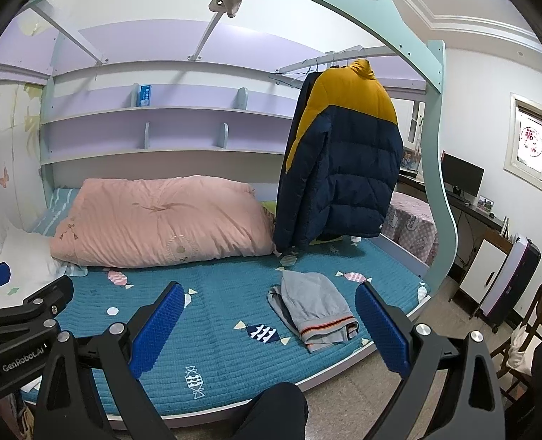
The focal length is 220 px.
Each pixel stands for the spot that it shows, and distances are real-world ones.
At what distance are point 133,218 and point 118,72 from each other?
1009 mm

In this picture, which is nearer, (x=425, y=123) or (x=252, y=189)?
(x=425, y=123)

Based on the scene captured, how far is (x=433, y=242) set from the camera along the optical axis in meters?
1.024

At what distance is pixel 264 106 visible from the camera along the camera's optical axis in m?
1.413

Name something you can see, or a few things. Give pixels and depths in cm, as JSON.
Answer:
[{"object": "grey garment", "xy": [314, 307], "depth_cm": 73.1}, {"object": "rail", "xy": [324, 58], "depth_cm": 93.4}, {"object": "jacket", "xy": [338, 163], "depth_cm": 85.7}, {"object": "bed", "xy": [215, 347], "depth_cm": 57.1}, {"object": "pink duvet", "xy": [162, 223], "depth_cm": 82.9}]

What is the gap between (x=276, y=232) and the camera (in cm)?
92.6

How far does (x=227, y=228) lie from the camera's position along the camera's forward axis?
91.1 cm

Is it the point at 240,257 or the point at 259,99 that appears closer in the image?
the point at 240,257

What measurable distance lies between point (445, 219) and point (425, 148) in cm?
37.9

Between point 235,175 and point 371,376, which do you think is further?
point 235,175

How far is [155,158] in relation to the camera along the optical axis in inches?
47.22

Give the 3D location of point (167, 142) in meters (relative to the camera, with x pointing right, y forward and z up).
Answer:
(-0.648, 1.198, 0.487)

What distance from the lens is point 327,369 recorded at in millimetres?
576

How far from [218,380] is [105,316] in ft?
1.426

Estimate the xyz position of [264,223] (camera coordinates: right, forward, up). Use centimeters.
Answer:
(-3.0, 99.7, -1.6)

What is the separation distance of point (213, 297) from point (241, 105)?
1.149 m

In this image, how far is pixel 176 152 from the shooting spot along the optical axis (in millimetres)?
1241

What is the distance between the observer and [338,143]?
823 mm
